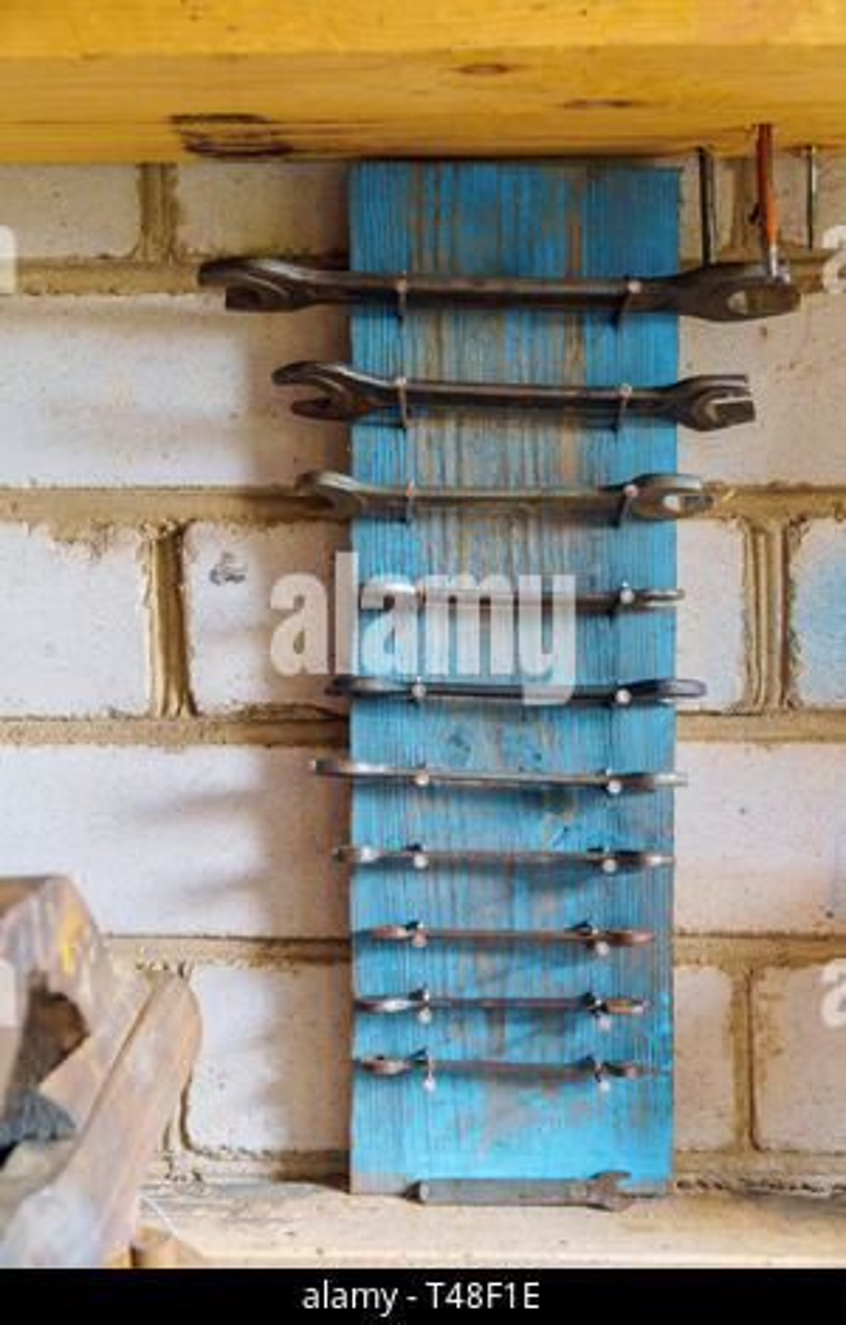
How far is the brick at pixel (272, 1061) from me, looking through this camera in centimetres? Format: JSON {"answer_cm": 84.9}
Give the depth of the open-end wrench at pixel (509, 291) relative to the camera. Report lengths in centimetres. Format: JSON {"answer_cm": 79.2}
What distance separates the point at (277, 641) from the camera in centimetres? Format: JSON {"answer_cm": 83.9}
For this image, determine the depth of the point at (227, 892). Report lengths in centimetres. Format: JSON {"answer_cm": 84.7}
How much is the distance from the point at (26, 568) to the open-end wrench at pixel (509, 291) in centimetres? Format: JSON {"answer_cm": 25.4}
Tell me the distance from the camera to the point at (26, 568). Report lengths in centimetres. Format: JSON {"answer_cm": 84.4}
Checking: how far is the point at (492, 737) from my camera right now in centimetres? Format: JSON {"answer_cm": 81.7}
I'm wondering how far the brick at pixel (272, 1061) is from the point at (227, 892). Report lengths in centimetres. Format: JSON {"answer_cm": 8.1}
